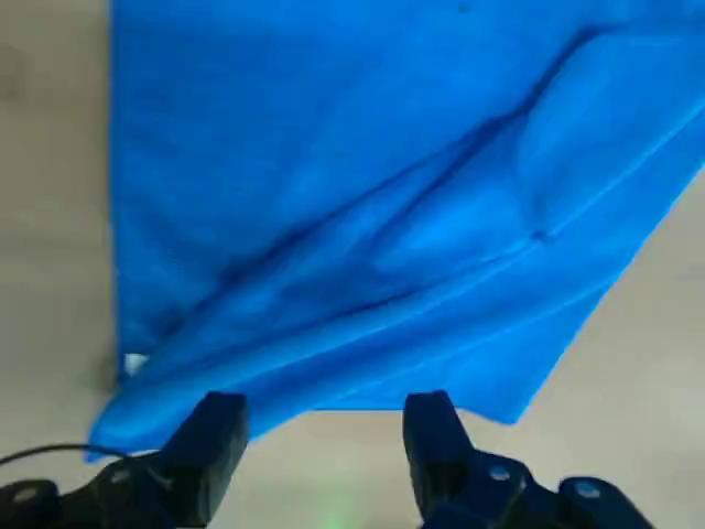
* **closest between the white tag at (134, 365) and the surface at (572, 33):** the surface at (572, 33)
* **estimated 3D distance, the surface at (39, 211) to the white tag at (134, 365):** 4.4 in
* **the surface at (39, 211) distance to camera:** 8.7 in
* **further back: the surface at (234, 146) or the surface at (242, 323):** the surface at (242, 323)
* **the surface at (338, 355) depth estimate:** 12.3 in
